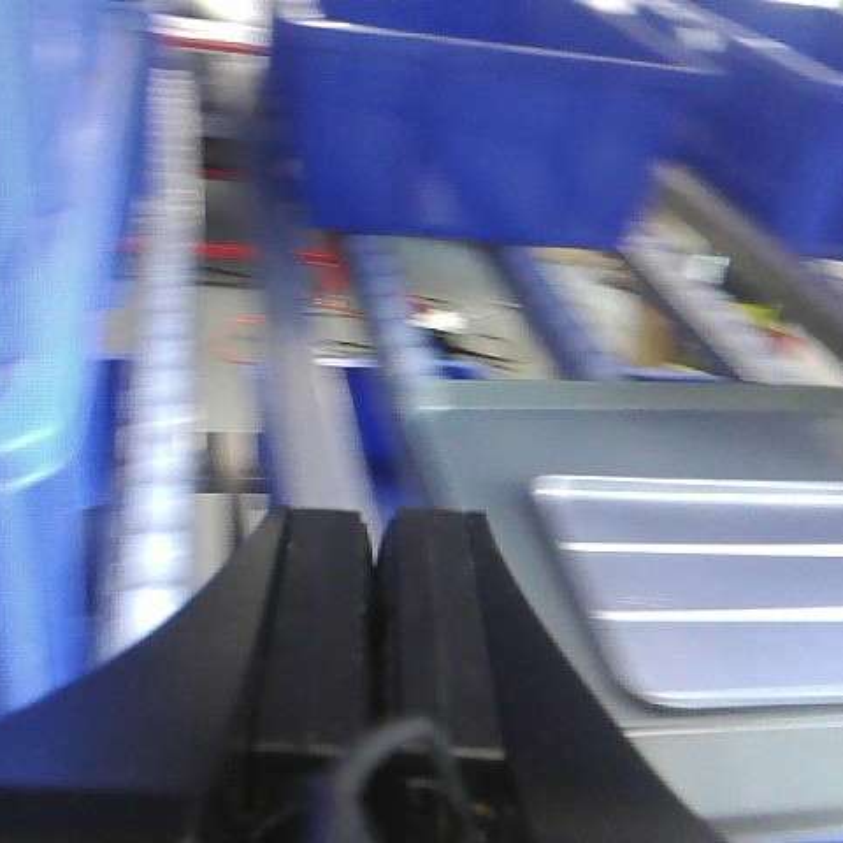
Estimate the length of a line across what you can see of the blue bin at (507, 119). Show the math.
Physical size ≈ 33.0 cm
Edges: (282, 109), (672, 128)
Size in pixels = √((672 - 282)² + (128 - 109)²) = 390 px
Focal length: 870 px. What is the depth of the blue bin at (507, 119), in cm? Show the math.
Depth = focal length · physical size / size in pixels = 870 · 33.0 / 390 = 73.6 cm
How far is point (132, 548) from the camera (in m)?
0.41
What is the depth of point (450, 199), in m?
0.75
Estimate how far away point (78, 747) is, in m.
0.06
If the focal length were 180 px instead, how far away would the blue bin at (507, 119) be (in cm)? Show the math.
Depth = focal length · physical size / size in pixels = 180 · 33.0 / 390 = 15.2 cm
